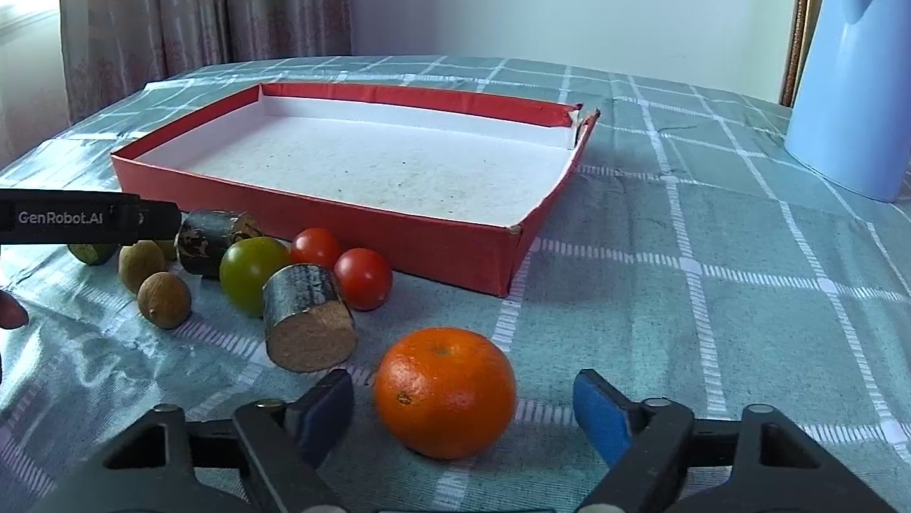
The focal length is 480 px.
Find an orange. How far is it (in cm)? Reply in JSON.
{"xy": [445, 387], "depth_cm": 12.8}
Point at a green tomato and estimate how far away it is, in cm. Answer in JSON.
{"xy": [248, 262], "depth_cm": 18.7}
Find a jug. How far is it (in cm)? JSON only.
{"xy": [842, 67], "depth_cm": 31.1}
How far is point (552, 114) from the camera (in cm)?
34.3
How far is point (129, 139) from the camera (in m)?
0.42
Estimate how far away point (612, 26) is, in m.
0.99
